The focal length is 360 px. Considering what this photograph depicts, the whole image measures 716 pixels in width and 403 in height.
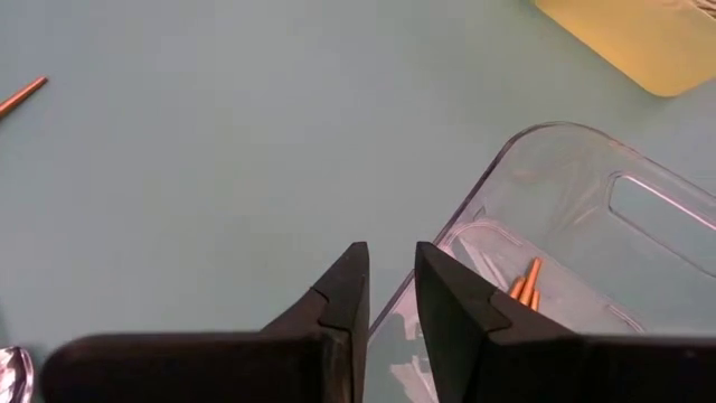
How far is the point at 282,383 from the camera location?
0.036 meters

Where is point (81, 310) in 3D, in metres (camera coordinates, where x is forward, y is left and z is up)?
(0.228, 0.175, -0.070)

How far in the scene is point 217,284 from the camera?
23.4 cm

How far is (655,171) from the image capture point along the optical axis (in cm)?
26.0

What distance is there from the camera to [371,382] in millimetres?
216

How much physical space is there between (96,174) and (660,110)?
16.51 inches

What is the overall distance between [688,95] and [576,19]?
104mm

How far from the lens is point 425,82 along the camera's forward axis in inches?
11.03

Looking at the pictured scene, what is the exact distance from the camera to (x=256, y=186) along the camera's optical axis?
0.832 ft

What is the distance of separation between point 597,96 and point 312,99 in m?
0.219

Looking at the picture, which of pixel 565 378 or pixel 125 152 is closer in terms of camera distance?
pixel 565 378

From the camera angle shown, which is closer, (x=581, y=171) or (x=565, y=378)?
(x=565, y=378)

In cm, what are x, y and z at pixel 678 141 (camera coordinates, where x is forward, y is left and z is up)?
(26.7, -23.8, 4.4)

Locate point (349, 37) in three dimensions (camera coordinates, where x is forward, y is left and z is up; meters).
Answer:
(0.292, 0.006, 0.131)

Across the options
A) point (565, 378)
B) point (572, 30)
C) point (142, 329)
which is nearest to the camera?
point (565, 378)

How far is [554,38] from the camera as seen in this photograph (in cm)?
29.4

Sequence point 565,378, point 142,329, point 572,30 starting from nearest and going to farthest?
point 565,378, point 142,329, point 572,30

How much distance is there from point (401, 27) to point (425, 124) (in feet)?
0.296

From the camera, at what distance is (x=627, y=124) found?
10.68 inches

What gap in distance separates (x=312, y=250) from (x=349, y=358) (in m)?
0.182

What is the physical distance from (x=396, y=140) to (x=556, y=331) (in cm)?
21.6

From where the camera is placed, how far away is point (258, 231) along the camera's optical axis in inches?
9.62

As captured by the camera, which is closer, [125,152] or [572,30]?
[125,152]
